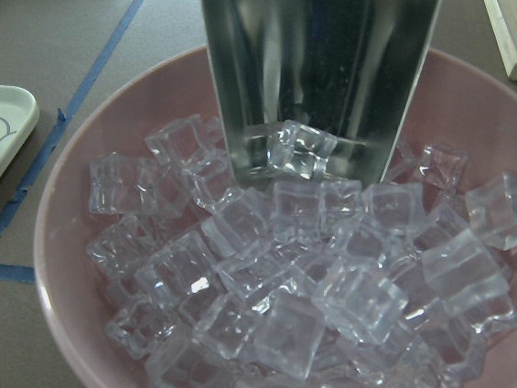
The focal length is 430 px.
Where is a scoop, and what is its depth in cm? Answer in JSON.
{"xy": [328, 59], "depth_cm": 18.5}
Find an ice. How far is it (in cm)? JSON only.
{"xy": [503, 212], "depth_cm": 18.4}
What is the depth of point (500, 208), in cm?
18.6
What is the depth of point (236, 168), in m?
0.209
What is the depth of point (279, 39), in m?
0.178
